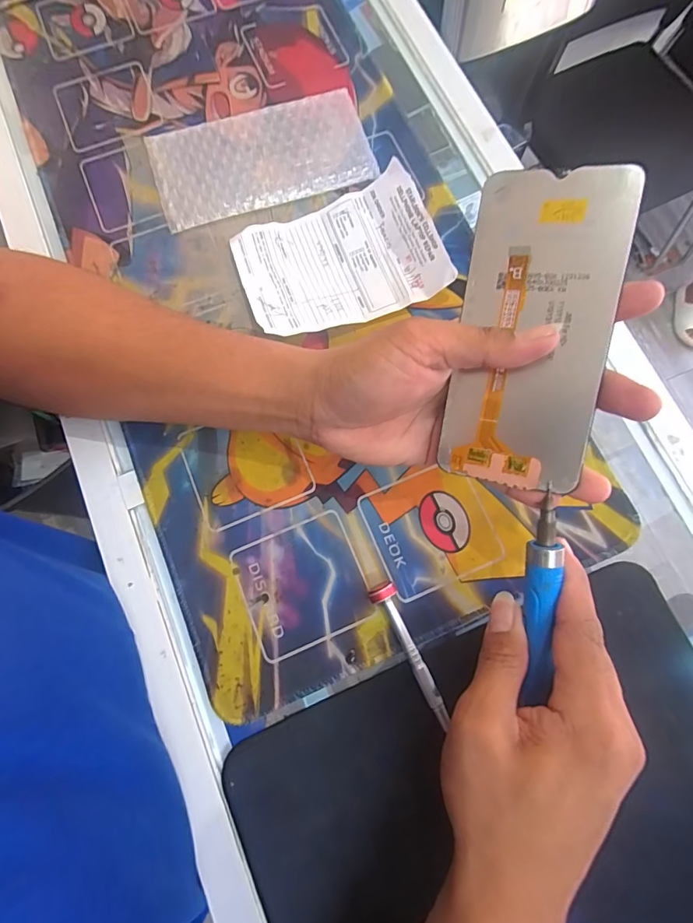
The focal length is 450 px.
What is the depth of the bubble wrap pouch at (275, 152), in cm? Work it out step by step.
Opposite edges: (156, 189), (365, 133)
Physical size ≈ 17.4 cm
Size in the image = √((365 − 156)² + (189 − 133)²) = 216 px
Depth = focal length × physical size ÷ size in the image = 450 × 17.4 ÷ 216 = 36.2 cm
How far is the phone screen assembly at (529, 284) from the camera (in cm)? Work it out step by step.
Opposite edges: (584, 166), (518, 489)
Physical size ≈ 16.6 cm
Size in the image = √((584 − 518)² + (489 − 166)²) = 330 px
Depth = focal length × physical size ÷ size in the image = 450 × 16.6 ÷ 330 = 22.6 cm
